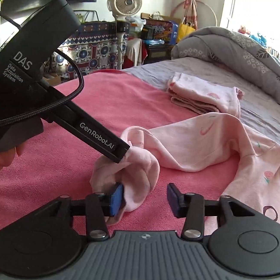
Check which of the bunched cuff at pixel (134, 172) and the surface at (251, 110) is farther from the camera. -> The surface at (251, 110) is farther.
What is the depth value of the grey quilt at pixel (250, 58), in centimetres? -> Estimated at 58.4 centimetres.
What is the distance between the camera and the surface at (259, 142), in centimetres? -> Close to 21.7 centimetres.
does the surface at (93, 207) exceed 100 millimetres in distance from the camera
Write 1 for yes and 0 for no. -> 0
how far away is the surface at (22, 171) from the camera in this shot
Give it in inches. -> Looks like 6.3 inches.
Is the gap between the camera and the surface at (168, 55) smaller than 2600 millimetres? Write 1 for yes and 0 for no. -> 1
